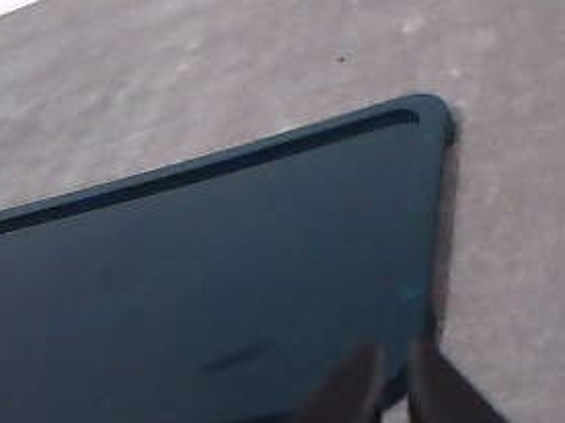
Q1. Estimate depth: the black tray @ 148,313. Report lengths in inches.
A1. 14.4 in

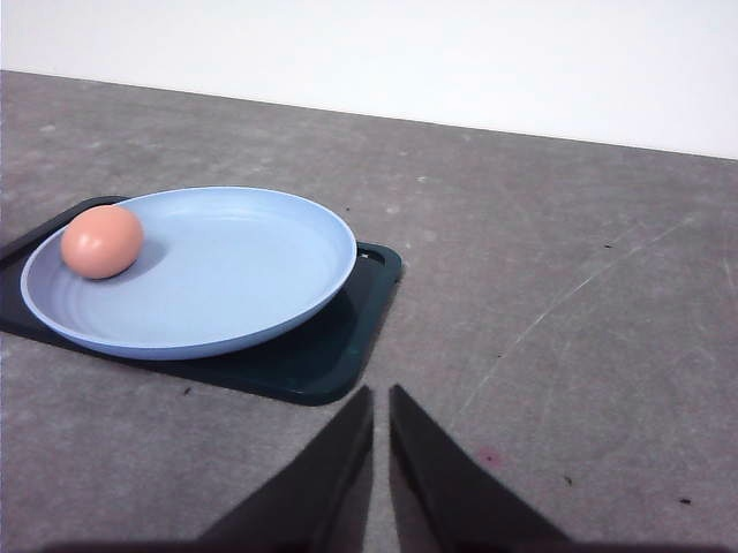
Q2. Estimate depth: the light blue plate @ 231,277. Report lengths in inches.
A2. 13.9 in

